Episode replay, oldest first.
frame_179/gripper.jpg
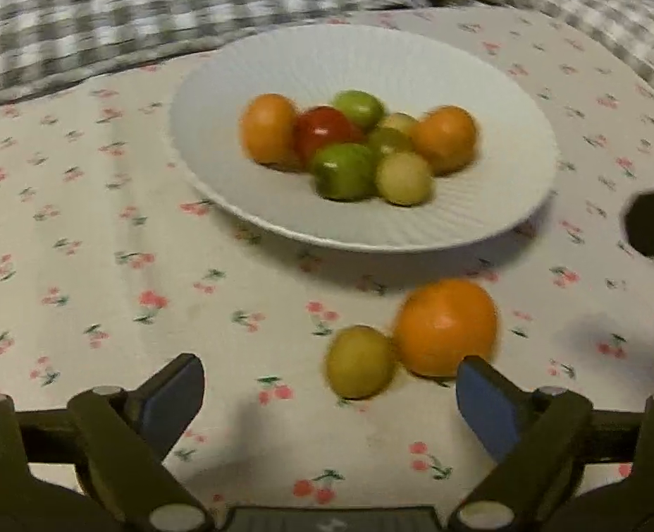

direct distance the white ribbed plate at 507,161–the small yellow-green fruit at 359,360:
147 millimeters
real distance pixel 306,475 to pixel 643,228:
141 millimeters
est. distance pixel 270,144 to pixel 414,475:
168 millimeters
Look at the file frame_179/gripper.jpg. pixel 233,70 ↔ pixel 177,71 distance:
76 millimeters
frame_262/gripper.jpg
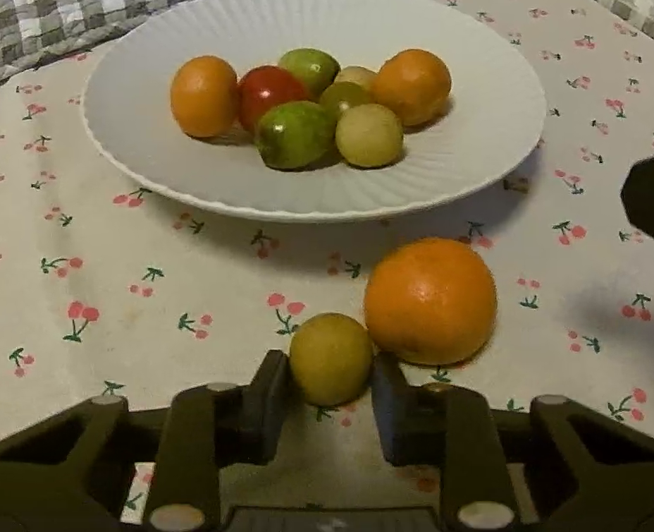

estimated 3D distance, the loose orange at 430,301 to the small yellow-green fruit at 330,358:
34 millimeters
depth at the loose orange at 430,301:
151 millimeters
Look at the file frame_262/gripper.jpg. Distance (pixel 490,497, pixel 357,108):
169 millimeters
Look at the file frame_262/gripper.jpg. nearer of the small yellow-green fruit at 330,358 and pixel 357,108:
the small yellow-green fruit at 330,358
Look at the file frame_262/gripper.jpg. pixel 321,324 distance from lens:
157 millimeters
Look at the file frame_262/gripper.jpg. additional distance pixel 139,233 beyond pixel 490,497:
143 millimeters
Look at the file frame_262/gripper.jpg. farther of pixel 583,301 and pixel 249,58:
pixel 249,58
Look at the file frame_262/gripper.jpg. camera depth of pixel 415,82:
216 millimeters
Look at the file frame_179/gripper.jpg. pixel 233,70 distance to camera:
305 millimeters
